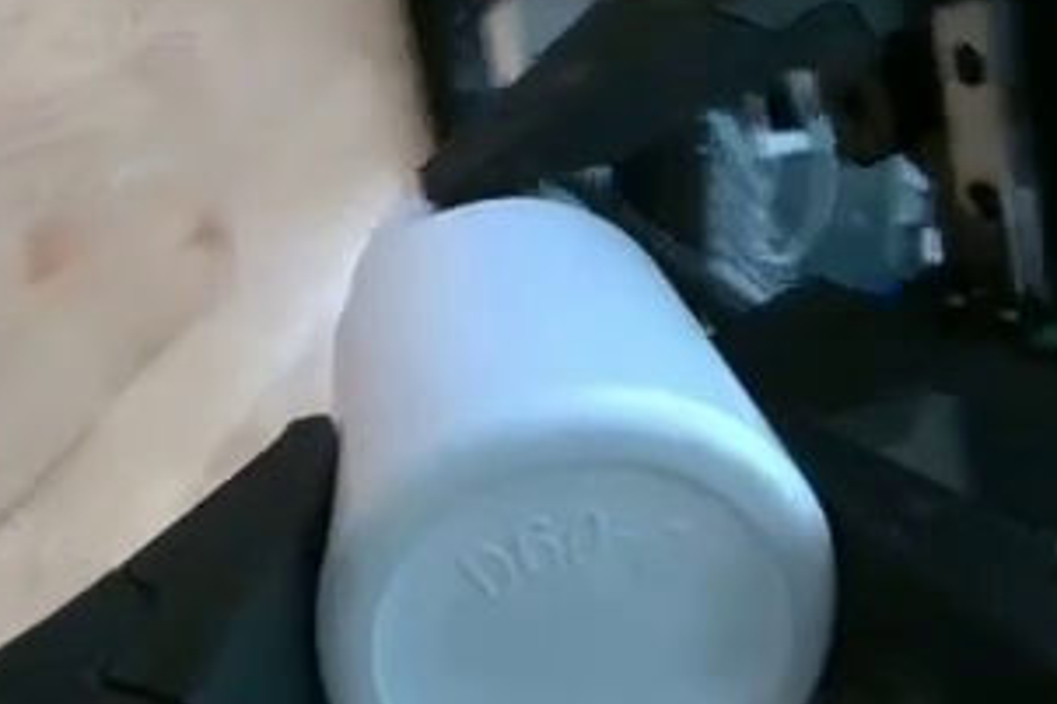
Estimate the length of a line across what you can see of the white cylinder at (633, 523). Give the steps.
Physical size ≈ 3.6 cm
Edge pixels: (337, 504), (826, 536)
Size in pixels = √((826 - 337)² + (536 - 504)²) = 490 px
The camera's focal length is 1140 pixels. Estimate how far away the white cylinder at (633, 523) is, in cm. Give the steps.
Distance = focal length × physical size / size in pixels = 1140 × 3.6 / 490 = 8.4 cm
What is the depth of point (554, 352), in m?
0.090
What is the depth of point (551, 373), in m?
0.086
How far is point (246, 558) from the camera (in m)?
0.076
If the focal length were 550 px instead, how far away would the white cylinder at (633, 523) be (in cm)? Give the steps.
Distance = focal length × physical size / size in pixels = 550 × 3.6 / 490 = 4.0 cm
